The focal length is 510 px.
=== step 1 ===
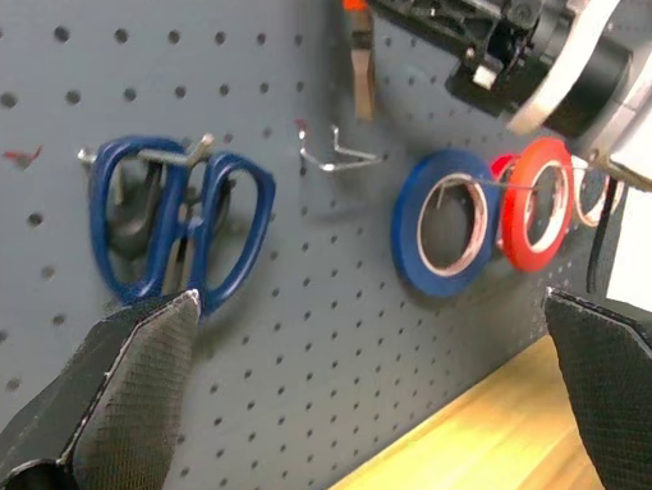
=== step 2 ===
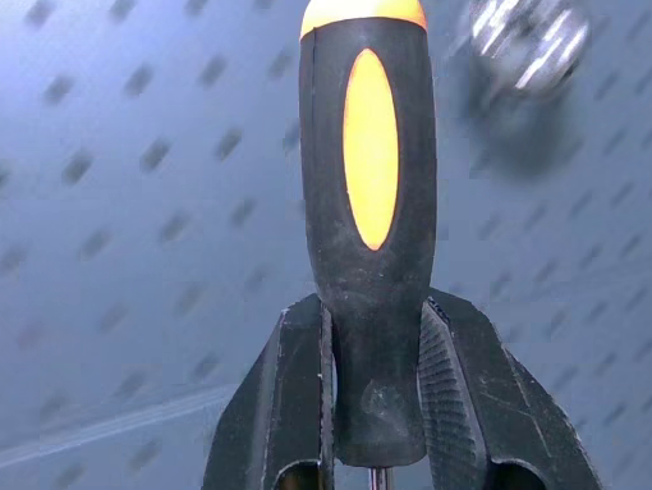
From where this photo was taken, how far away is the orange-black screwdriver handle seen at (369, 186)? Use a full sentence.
The camera depth at the orange-black screwdriver handle seen at (369, 186) is 8.5 centimetres.
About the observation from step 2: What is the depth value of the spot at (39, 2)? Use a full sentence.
The z-distance from the camera to the spot at (39, 2) is 16.6 centimetres.
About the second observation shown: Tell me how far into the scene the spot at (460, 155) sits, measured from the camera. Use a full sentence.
The spot at (460, 155) is at a depth of 20.6 centimetres.
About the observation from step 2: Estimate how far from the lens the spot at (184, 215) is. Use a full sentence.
The estimated depth of the spot at (184, 215) from the camera is 17.8 centimetres.
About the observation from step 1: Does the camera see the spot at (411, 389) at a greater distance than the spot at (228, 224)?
yes
